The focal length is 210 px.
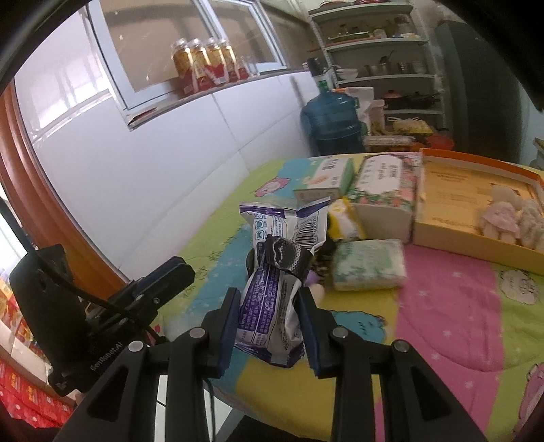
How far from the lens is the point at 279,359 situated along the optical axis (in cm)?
9.6

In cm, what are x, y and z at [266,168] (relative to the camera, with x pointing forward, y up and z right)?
(55.3, 19.0, -0.8)

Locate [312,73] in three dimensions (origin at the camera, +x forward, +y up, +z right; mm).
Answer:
(752, 778, 207)

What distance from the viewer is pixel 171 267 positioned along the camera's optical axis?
0.502 ft

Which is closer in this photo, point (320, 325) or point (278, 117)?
point (320, 325)

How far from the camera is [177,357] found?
2.38 inches

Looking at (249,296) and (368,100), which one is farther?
(368,100)

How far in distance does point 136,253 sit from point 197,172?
23.0 centimetres

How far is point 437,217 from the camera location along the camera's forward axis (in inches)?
8.20

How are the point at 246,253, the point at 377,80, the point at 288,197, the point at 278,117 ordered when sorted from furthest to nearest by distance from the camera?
the point at 377,80 → the point at 278,117 → the point at 288,197 → the point at 246,253

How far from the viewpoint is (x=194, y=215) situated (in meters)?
0.452

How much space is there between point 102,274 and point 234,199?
1.096ft

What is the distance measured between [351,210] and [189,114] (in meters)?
0.431

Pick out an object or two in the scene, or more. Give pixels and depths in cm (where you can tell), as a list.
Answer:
- green-white soft pack (368, 263): 19.0 cm
- quilt (442, 306): 14.0 cm
- orange box (476, 238)

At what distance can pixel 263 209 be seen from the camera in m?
0.150

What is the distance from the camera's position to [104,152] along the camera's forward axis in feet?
0.863

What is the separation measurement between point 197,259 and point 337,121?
0.905m

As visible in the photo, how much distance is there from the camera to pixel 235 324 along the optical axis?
0.310 ft
